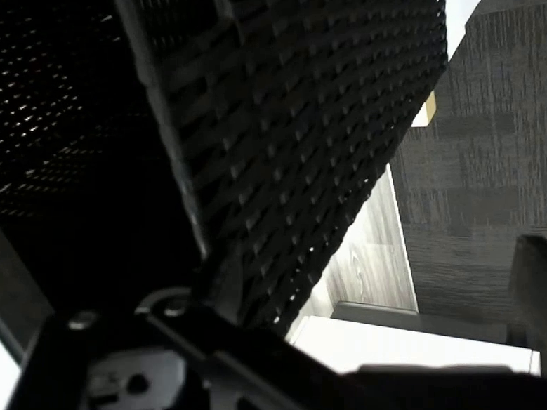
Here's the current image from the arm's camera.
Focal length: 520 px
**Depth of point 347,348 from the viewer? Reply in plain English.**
Estimated at 1816 millimetres.

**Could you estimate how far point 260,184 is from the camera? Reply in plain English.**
I'd say 193 millimetres.

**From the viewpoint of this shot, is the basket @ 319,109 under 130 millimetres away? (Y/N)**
N

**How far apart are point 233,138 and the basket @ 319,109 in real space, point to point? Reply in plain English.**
It comes to 64 millimetres.

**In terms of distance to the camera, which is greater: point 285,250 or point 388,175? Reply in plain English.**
Point 388,175.

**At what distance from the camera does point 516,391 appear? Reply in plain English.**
The camera is 91 millimetres from point 516,391.

